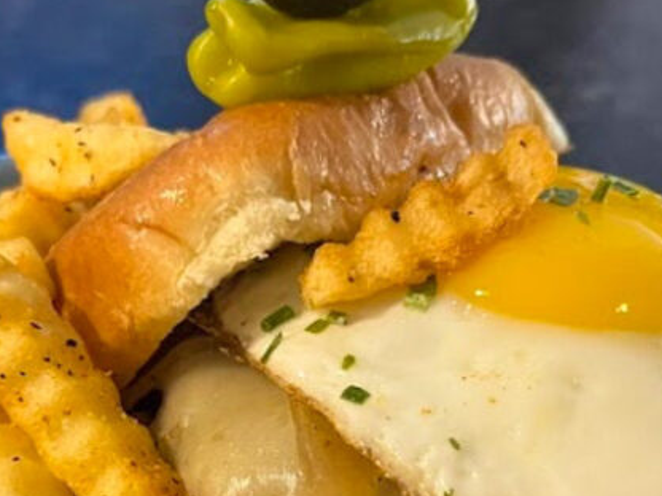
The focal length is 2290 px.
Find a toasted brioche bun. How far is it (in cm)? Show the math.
Position in the image: (271, 193)
Edges: (66, 294), (521, 75)
Apparent span = √((521 - 66)² + (294 - 75)²) = 505 px
Actual span ≈ 8.8 cm
Depth = focal length · actual span / apparent span = 2290 · 8.8 / 505 = 39.9 cm
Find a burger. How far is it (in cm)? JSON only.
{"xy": [468, 399], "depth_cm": 36.8}
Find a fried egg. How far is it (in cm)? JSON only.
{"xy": [560, 383], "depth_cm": 36.7}
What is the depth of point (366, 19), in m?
0.40
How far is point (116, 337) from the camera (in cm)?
40.7
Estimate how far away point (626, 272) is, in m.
0.38
